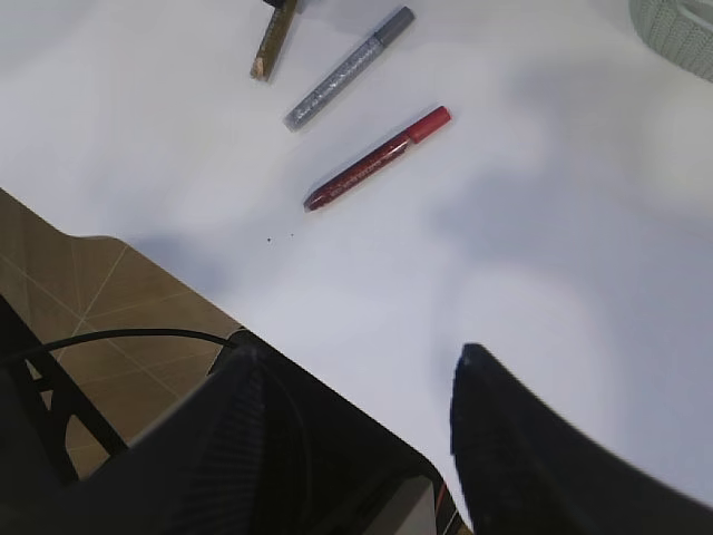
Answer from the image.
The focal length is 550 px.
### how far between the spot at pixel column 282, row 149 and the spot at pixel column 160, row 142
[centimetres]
~11.5 centimetres

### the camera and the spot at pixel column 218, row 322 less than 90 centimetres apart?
nope

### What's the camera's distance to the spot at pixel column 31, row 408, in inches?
~20.0 inches

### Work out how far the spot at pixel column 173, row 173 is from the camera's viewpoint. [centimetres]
~47.1 centimetres

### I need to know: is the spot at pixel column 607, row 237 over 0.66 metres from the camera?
nope

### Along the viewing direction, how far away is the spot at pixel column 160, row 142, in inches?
~18.8 inches

